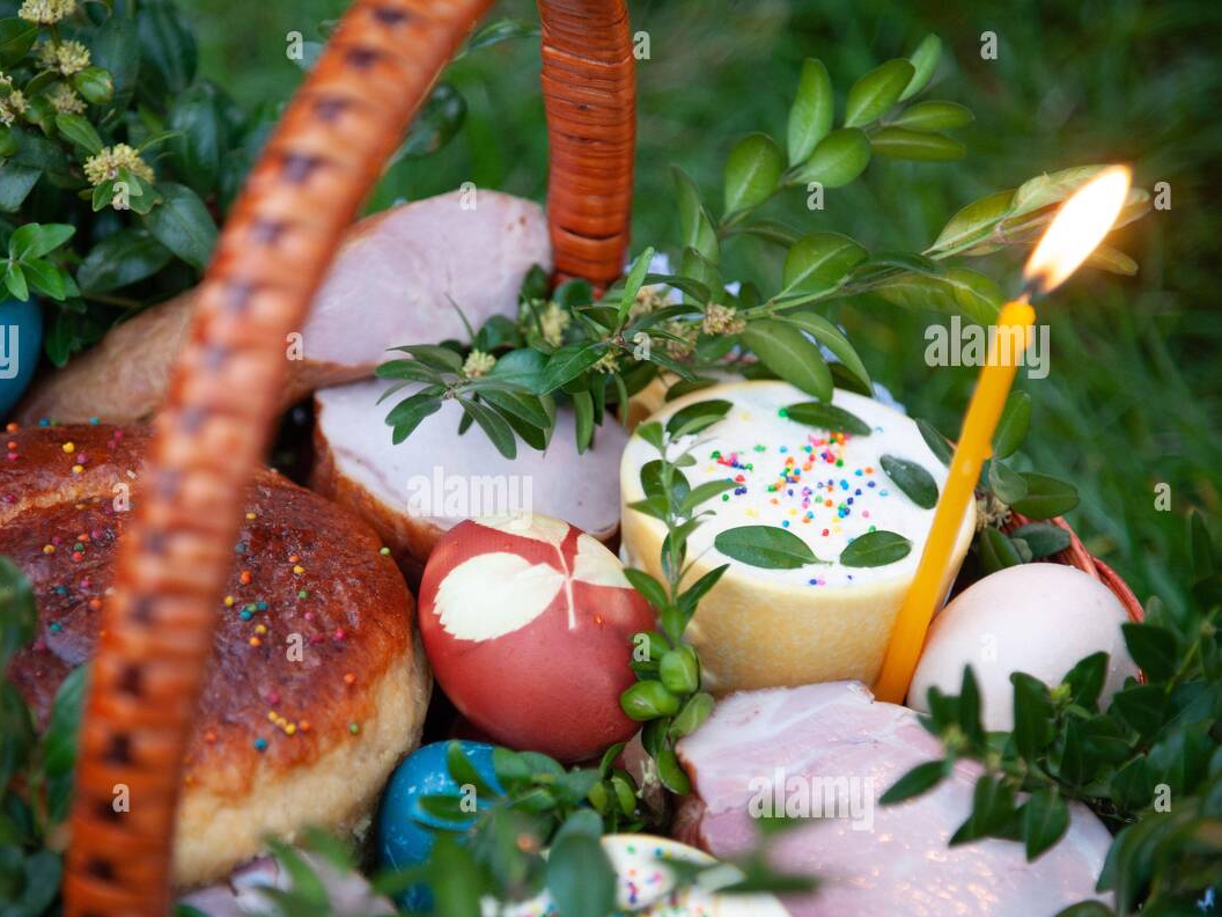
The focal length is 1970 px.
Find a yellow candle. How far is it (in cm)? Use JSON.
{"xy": [986, 413], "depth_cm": 38.1}
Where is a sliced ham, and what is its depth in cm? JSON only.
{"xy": [343, 316], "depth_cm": 47.1}
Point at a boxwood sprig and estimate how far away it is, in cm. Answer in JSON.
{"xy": [742, 312], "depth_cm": 44.2}
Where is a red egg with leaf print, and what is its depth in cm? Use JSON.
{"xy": [531, 632], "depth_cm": 40.4}
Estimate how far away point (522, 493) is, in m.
0.45
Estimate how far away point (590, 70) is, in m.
0.43
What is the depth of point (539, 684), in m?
0.40
